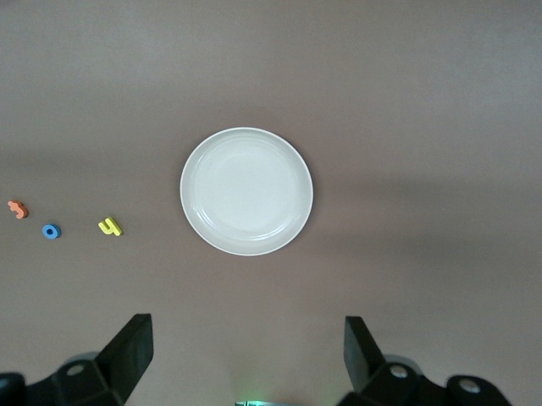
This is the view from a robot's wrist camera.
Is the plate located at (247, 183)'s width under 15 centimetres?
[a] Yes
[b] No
[b] No

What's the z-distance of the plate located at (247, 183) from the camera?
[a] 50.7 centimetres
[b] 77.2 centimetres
[a] 50.7 centimetres

